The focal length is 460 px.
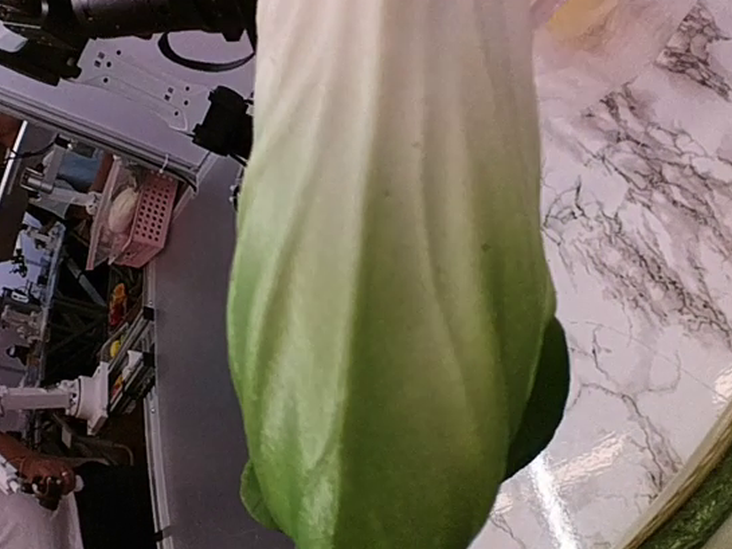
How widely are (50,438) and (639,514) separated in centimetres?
336.4

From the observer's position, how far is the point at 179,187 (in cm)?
97.9

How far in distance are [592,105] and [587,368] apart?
0.203 meters

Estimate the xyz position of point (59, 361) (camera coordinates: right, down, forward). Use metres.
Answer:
(-2.131, 0.617, 2.708)

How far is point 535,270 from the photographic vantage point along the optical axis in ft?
0.179

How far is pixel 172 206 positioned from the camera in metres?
0.962

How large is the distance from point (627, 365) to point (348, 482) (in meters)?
0.275

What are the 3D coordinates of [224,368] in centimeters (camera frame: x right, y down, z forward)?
(-19.8, 13.2, 62.2)

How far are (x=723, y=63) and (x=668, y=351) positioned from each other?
0.700 feet

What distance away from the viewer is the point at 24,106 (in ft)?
2.257

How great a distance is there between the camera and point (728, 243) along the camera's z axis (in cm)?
22.9

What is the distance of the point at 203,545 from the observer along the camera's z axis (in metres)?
0.562

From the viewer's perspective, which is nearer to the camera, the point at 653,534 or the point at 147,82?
the point at 653,534

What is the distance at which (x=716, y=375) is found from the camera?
21.9 centimetres

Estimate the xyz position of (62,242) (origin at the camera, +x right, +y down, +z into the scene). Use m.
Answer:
(-2.444, -0.250, 3.179)

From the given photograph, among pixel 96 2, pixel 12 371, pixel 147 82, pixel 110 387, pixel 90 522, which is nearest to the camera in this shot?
pixel 96 2

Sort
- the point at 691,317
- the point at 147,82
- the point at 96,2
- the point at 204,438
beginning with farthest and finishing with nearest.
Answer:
the point at 204,438 > the point at 147,82 > the point at 691,317 > the point at 96,2

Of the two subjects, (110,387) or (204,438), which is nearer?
(204,438)

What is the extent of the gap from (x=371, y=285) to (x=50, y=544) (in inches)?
43.54

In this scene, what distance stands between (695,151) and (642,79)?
76 mm

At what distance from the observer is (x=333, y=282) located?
0.051 metres

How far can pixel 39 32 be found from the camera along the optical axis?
0.181 m
